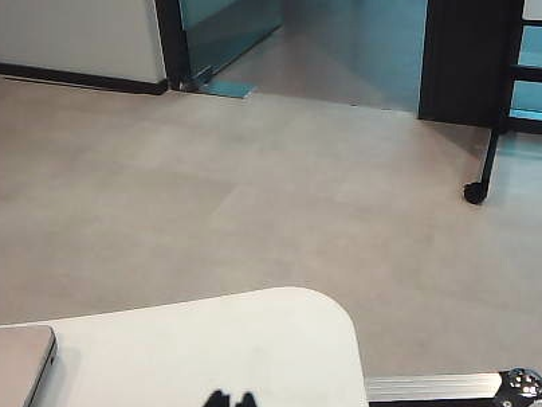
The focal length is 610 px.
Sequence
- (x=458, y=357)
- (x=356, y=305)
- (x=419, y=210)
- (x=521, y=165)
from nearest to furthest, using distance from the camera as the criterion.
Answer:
(x=458, y=357)
(x=356, y=305)
(x=419, y=210)
(x=521, y=165)

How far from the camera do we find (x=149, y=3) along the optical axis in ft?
7.956

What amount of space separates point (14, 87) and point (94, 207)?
121.7 centimetres

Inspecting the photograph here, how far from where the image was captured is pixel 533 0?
165.7cm

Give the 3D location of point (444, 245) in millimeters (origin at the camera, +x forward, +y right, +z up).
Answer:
(1618, 464, -111)

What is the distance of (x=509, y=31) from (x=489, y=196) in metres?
0.491

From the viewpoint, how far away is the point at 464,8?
6.575 ft

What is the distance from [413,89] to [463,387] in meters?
2.074

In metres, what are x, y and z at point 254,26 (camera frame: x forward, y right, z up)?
(3.129, -0.087, 0.916)

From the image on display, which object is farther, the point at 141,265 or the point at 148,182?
the point at 148,182

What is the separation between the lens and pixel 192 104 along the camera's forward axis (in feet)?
8.264

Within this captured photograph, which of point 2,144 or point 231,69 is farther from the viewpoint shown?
point 231,69

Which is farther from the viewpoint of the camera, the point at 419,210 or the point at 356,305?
the point at 419,210

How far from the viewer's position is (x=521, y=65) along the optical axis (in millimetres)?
1842

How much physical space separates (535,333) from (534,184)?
66.4 cm

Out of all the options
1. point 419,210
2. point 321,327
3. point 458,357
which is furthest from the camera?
point 419,210

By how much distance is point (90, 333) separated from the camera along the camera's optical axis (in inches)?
17.01

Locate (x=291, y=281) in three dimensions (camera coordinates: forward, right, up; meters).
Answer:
(1.530, 0.052, -0.194)

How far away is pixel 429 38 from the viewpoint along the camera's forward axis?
211.6 cm

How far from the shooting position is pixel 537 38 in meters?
1.847

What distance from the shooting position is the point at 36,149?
2228 millimetres

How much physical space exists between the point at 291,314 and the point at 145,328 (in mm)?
103

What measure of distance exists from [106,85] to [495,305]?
1.939m
